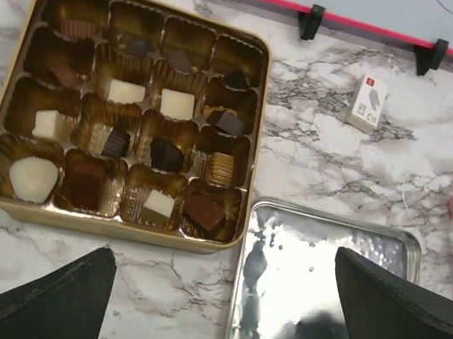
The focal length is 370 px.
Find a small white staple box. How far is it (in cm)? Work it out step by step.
Pixel: (370, 93)
Edge pixels: (352, 98), (382, 108)
Apparent size = sqrt((382 - 352)**2 + (108 - 98)**2) = 32 px
Actual size ~ 3.4 cm
Depth = focal length * actual size / apparent size = 370 * 3.4 / 32 = 39.3 cm
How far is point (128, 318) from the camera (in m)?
0.29
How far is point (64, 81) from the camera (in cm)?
27.9
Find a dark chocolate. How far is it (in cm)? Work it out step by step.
Pixel: (223, 120)
Edge pixels: (211, 114), (244, 130)
Apparent size = sqrt((244 - 211)**2 + (130 - 114)**2) = 37 px
Actual size ~ 3.0 cm
Depth = focal length * actual size / apparent size = 370 * 3.0 / 37 = 30.0 cm
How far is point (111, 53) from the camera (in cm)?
28.2
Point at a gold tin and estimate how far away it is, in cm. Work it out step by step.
Pixel: (62, 45)
Edge pixels: (1, 94), (259, 141)
Apparent size = sqrt((259 - 1)**2 + (141 - 94)**2) = 262 px
Actual size ~ 18.2 cm
Depth = focal length * actual size / apparent size = 370 * 18.2 / 262 = 25.7 cm
